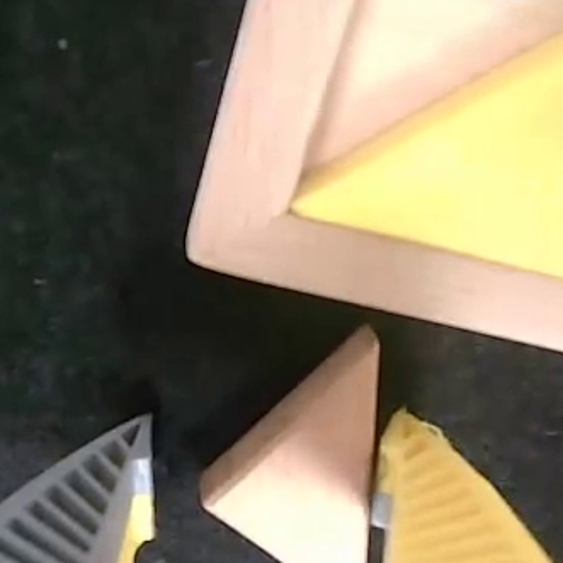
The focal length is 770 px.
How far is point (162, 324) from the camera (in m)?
0.105
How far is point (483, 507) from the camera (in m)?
0.097
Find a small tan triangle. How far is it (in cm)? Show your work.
Pixel: (288, 487)
Opposite edges: (216, 462), (370, 471)
Size in pixels = √((370 - 216)² + (471 - 462)²) = 154 px
True size ≈ 2.2 cm
Distance from the camera = focal length × true size / size in pixels = 770 × 2.2 / 154 = 11.0 cm
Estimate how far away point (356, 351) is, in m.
0.105
